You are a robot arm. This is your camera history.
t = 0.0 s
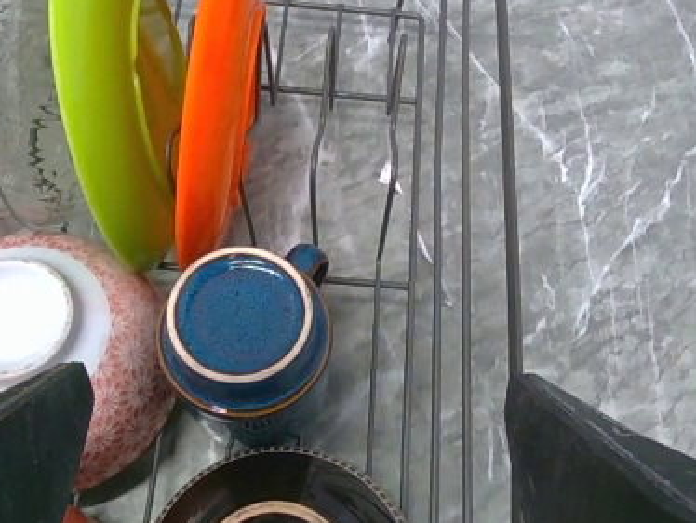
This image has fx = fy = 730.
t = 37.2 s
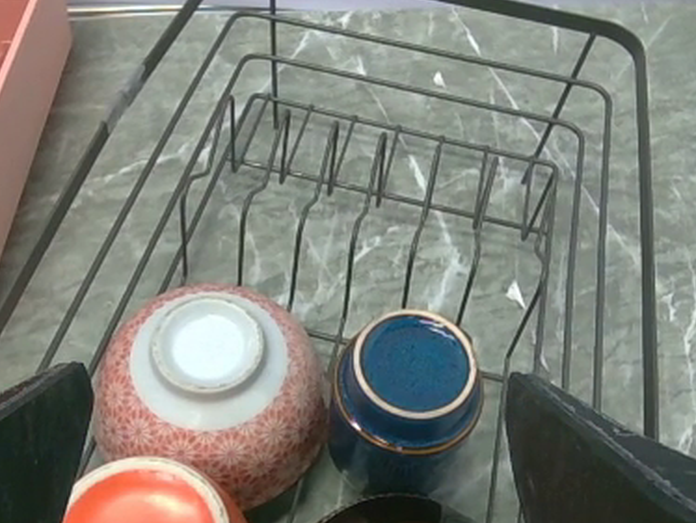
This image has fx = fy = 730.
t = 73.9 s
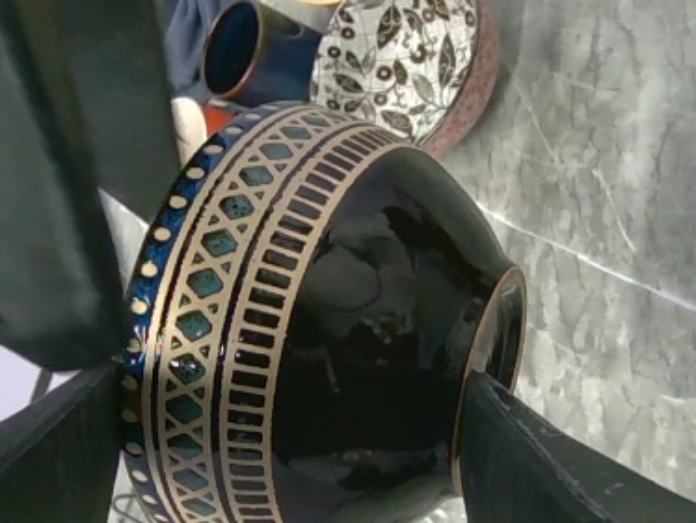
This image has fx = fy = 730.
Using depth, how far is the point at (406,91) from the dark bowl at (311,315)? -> 32.1 cm
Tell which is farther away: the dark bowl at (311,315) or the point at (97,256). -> the dark bowl at (311,315)
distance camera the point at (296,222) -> 13.5 cm
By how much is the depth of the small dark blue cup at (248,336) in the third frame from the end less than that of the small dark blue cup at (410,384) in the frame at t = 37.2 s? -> 4.4 cm
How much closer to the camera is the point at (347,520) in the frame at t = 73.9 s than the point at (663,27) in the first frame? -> 32.1 cm
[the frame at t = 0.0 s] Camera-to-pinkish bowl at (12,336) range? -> 26.0 cm
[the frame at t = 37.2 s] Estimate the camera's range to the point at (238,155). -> 49.5 cm
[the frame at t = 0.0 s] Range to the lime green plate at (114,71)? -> 26.2 cm
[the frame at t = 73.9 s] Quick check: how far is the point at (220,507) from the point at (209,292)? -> 4.3 cm
